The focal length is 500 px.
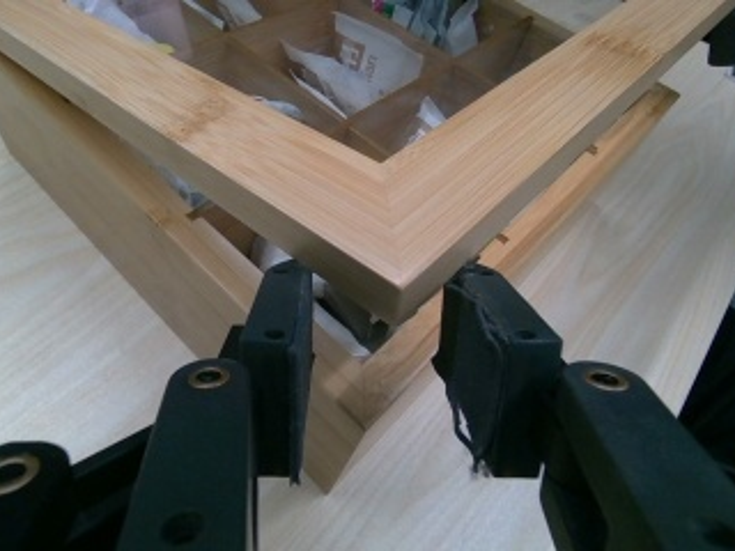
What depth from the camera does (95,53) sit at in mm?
128

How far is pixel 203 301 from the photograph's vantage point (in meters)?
0.154

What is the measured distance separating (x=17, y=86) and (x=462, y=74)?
17.5 centimetres

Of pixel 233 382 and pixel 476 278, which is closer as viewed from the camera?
pixel 233 382

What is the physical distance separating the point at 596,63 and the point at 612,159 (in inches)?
2.58

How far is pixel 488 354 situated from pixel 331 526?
12.6cm

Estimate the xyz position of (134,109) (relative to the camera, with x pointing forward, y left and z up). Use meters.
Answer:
(0.106, 0.051, 0.036)

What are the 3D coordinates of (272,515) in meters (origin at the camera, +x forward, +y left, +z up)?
(0.172, 0.034, -0.084)

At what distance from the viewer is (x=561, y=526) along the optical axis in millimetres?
70

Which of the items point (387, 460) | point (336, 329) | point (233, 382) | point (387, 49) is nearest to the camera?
point (233, 382)

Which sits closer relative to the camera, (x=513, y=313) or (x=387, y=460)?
(x=513, y=313)

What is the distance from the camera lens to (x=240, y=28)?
0.682 ft

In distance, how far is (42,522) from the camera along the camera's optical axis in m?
0.050

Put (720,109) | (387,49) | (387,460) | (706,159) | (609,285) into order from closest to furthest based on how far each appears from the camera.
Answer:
(387,460), (387,49), (609,285), (706,159), (720,109)

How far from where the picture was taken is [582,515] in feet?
0.225

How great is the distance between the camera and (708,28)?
18.8 centimetres

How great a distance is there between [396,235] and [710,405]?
31.1 cm

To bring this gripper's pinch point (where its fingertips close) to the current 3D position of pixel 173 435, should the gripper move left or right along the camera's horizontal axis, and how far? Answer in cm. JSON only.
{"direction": "left", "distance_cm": 2.6}

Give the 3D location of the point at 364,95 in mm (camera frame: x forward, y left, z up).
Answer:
(217, 2, 78)

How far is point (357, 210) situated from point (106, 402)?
0.148 m

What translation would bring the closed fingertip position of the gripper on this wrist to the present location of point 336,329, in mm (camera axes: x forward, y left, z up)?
(12, 11, -6)

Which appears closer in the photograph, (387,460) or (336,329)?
(336,329)

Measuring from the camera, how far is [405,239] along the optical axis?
85 millimetres

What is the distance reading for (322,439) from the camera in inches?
5.84

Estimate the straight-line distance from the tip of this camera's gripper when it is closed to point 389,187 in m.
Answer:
0.032

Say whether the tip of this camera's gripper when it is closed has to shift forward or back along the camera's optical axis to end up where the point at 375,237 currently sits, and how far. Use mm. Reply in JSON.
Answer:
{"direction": "back", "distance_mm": 29}

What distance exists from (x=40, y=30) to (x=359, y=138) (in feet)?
0.342
